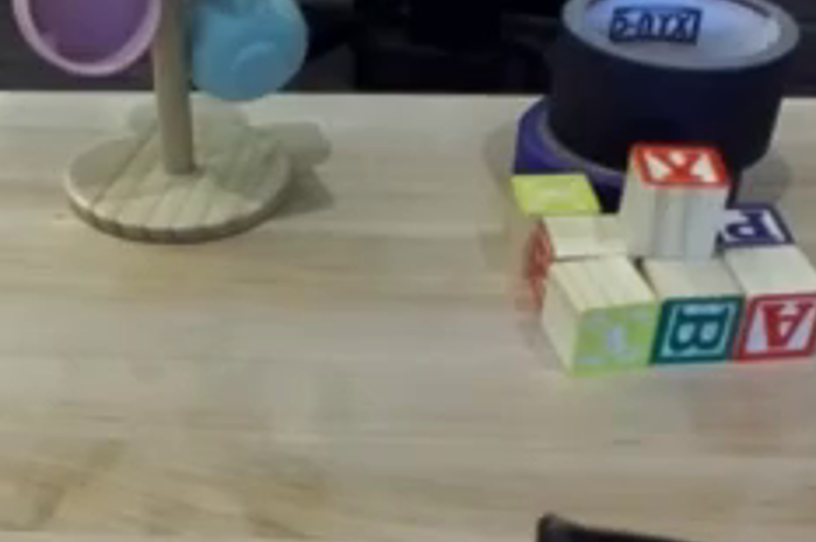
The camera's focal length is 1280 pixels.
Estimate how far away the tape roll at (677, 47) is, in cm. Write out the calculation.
Actual span ~ 8.7 cm
Opposite edges: (554, 65), (781, 82)
Apparent span = sqrt((781 - 554)**2 + (82 - 65)**2) = 228 px
Distance from the camera = focal length * actual span / apparent span = 1280 * 8.7 / 228 = 48.8 cm
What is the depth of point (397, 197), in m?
0.56
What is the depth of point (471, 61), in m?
1.66
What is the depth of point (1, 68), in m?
2.73
